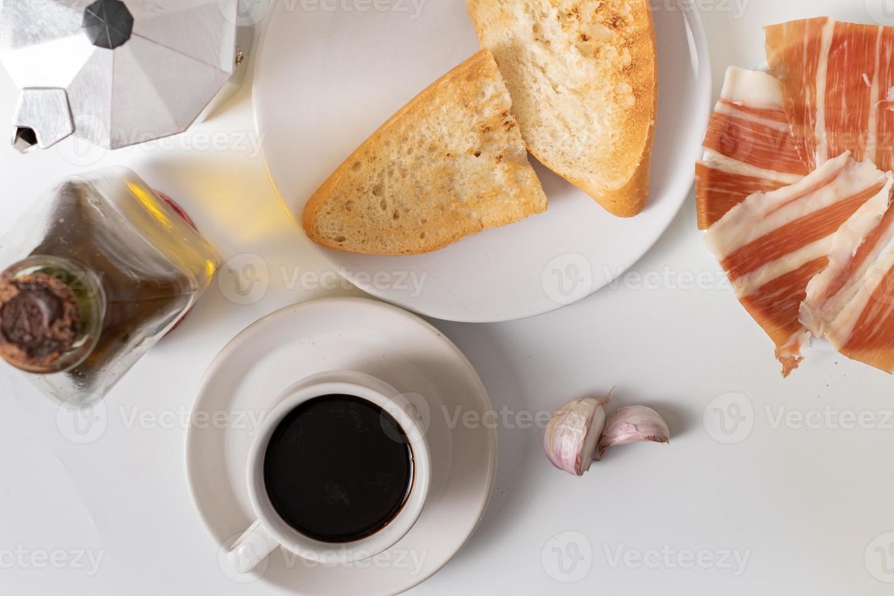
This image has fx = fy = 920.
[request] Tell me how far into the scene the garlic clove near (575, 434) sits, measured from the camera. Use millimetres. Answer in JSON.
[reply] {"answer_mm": 363}
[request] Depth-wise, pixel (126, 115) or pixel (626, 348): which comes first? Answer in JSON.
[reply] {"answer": "pixel (126, 115)"}
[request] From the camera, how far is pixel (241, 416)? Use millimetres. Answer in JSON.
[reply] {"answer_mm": 353}
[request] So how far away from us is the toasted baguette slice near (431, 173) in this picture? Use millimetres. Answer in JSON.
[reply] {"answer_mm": 352}
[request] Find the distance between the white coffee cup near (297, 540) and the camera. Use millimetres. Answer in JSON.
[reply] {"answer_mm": 324}
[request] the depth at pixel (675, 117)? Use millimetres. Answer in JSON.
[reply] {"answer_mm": 352}
